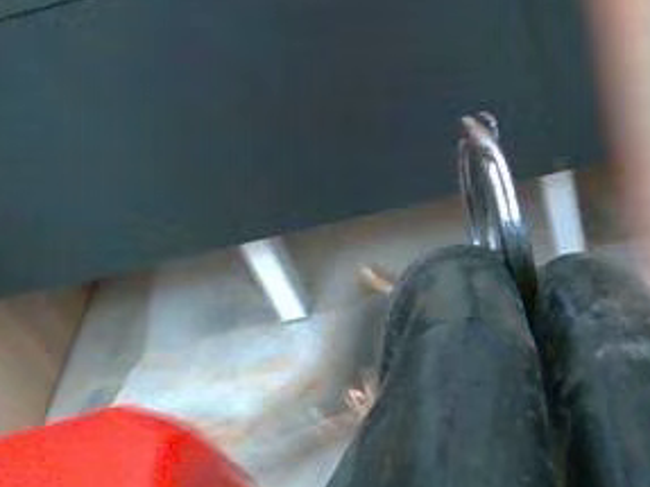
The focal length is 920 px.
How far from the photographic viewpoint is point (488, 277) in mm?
79

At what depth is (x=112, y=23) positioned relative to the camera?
97.7 cm

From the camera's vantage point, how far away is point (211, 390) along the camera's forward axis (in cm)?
132.2

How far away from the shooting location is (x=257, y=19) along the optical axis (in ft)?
3.15

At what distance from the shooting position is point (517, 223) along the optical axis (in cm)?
9.7

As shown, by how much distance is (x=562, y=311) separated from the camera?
77 mm

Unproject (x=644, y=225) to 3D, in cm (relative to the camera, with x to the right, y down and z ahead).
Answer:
(10.1, -0.6, 27.9)

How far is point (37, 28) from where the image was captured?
0.99 metres

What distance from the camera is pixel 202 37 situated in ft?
3.20

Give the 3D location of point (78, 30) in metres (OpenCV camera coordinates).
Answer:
(-0.243, -0.212, 0.983)
